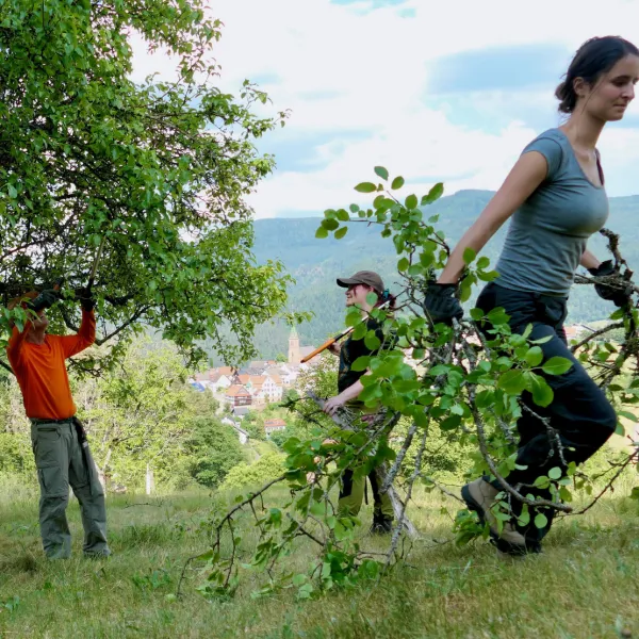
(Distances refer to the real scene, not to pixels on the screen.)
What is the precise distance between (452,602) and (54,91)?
19.2 feet

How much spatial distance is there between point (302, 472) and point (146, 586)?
2.21 m

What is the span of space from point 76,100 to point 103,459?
43.5 m

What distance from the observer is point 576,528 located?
4703 millimetres

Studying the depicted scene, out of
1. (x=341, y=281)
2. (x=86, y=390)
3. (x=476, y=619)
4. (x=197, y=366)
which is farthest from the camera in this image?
(x=86, y=390)

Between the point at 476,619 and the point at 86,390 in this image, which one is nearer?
the point at 476,619

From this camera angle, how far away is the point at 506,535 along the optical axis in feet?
11.9

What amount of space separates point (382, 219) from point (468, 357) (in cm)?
64

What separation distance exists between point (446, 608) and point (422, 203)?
1.56 m

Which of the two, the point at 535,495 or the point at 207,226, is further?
the point at 207,226

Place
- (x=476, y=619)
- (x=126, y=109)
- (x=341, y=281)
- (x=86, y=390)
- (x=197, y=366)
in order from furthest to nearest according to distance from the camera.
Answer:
(x=86, y=390) > (x=197, y=366) > (x=126, y=109) > (x=341, y=281) > (x=476, y=619)

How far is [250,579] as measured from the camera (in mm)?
4871

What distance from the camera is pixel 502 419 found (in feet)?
11.1

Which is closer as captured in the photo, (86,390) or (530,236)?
(530,236)

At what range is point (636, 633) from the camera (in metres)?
2.21

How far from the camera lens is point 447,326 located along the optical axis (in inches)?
120

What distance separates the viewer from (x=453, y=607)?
2.93 metres

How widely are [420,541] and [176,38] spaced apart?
8372mm

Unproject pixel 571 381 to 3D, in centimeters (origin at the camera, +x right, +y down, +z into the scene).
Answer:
(107, 26, 319)

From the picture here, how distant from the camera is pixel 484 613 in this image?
2701mm

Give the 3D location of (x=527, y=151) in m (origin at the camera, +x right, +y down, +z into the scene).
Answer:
(0.86, -0.69, 3.11)

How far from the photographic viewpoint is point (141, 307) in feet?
33.7

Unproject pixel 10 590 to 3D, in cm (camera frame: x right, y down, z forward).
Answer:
(-226, 198, 551)
